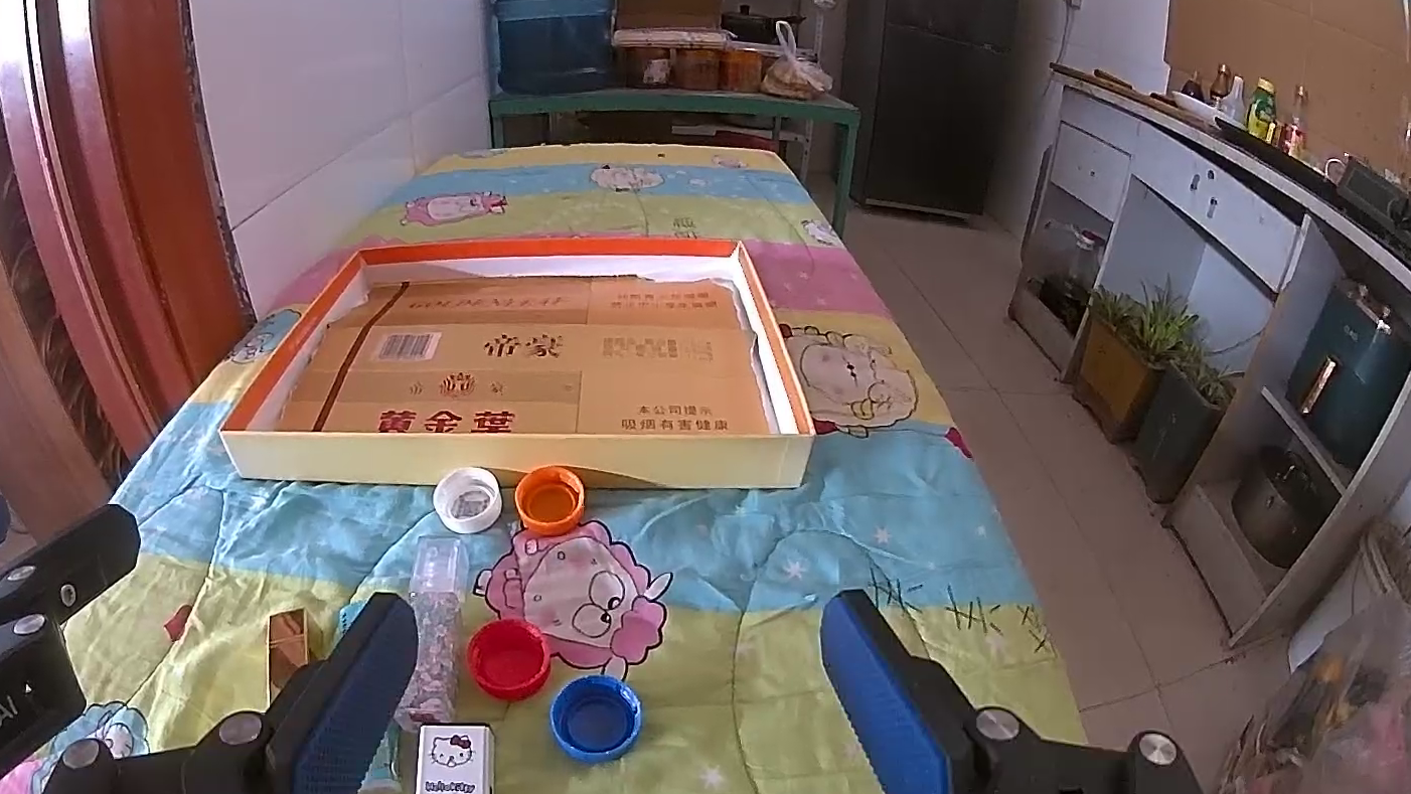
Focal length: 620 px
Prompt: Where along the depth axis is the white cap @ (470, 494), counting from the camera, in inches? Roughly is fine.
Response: Roughly 11 inches

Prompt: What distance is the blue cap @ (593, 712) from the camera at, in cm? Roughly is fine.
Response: Roughly 20 centimeters

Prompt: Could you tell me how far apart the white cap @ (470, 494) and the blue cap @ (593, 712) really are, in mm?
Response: Roughly 122 millimeters

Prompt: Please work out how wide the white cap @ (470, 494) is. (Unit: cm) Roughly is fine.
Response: Roughly 3 centimeters

